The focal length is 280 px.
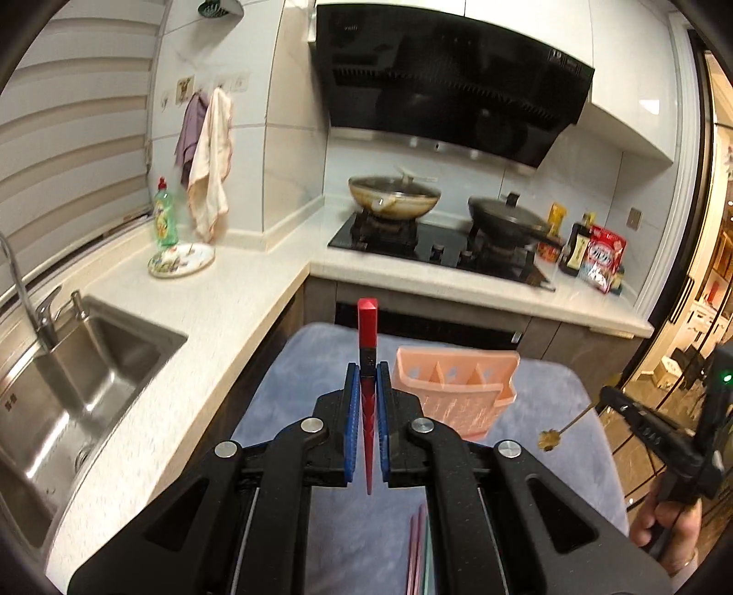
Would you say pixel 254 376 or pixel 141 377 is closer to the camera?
pixel 141 377

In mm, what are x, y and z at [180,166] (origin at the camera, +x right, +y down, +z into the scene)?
(-514, -360, 588)

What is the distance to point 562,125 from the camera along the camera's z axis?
0.699 metres

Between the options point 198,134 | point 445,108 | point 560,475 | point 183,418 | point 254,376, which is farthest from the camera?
point 445,108

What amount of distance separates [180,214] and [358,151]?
772mm

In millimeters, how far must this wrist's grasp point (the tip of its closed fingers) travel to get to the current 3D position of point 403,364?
249

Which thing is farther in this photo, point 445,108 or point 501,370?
point 445,108

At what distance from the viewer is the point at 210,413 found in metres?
0.347

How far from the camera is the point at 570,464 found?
1.122 ft

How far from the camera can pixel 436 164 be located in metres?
1.095

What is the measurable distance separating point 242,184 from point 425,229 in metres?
0.720

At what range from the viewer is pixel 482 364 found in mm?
381

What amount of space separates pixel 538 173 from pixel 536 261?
0.419 m

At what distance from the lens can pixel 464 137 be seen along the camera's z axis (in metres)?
0.937

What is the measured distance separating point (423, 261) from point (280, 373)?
536 mm

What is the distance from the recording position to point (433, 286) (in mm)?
736

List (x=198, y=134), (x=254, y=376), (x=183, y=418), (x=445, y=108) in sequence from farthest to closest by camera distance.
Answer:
(x=445, y=108), (x=198, y=134), (x=254, y=376), (x=183, y=418)

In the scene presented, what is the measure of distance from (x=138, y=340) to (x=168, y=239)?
0.447 meters

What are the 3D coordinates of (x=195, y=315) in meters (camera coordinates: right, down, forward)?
(-0.343, 0.036, 0.489)

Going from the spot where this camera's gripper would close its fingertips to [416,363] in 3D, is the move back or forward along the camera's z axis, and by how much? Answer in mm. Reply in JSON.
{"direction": "forward", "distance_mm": 241}

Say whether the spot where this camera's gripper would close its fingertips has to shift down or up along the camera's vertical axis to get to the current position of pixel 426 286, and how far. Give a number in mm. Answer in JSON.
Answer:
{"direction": "up", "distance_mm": 63}

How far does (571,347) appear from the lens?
78.2cm

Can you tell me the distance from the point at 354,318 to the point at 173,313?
51.4 cm

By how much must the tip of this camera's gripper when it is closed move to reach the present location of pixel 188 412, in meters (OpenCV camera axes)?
(-0.250, 0.126, 0.181)

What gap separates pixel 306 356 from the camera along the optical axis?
52.5cm

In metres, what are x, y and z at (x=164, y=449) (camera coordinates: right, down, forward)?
(-0.261, 0.196, 0.252)
